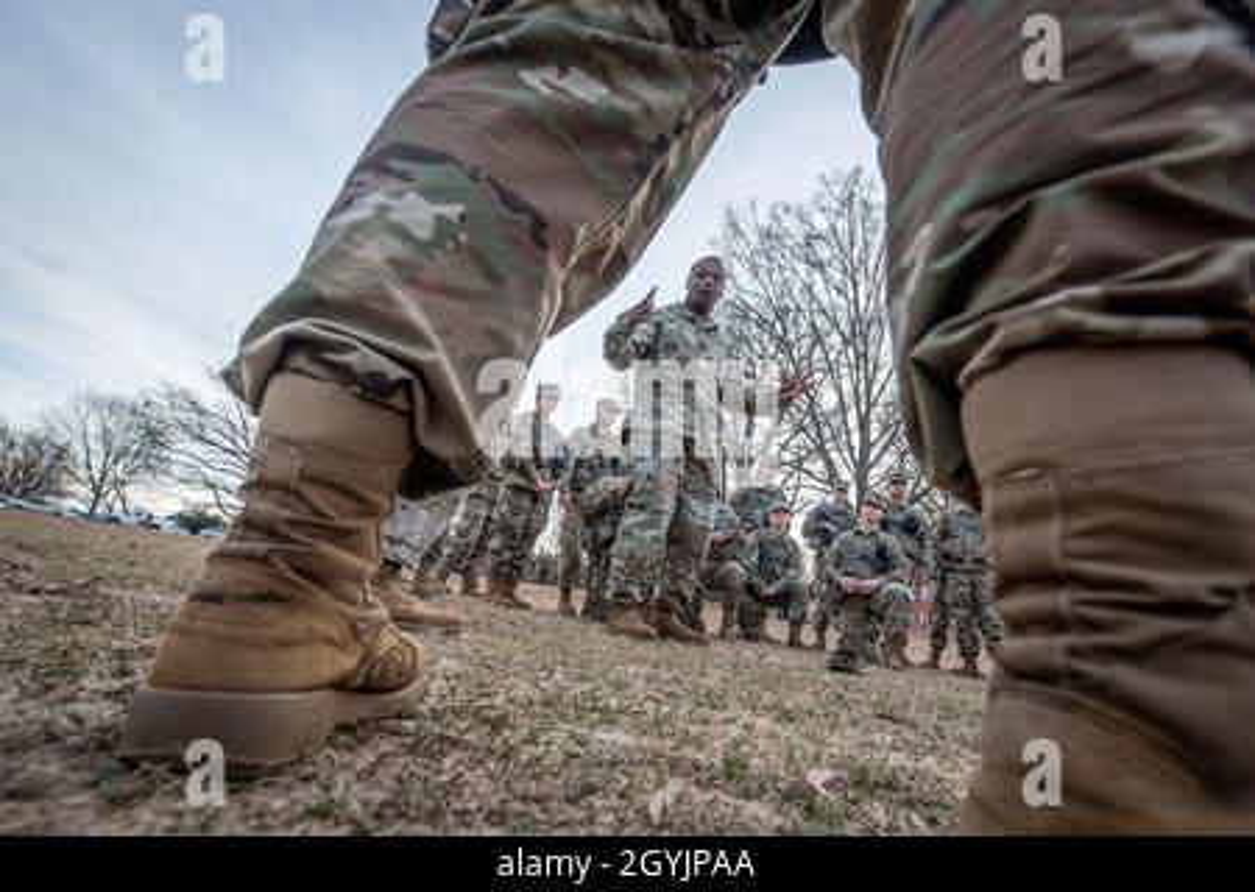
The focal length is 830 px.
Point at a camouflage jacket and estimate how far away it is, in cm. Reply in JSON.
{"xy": [679, 377], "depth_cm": 412.1}
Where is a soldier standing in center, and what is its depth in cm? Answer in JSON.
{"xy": [670, 452], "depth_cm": 401.9}
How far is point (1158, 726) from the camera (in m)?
1.04
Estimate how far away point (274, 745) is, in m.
1.27
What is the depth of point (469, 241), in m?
1.36
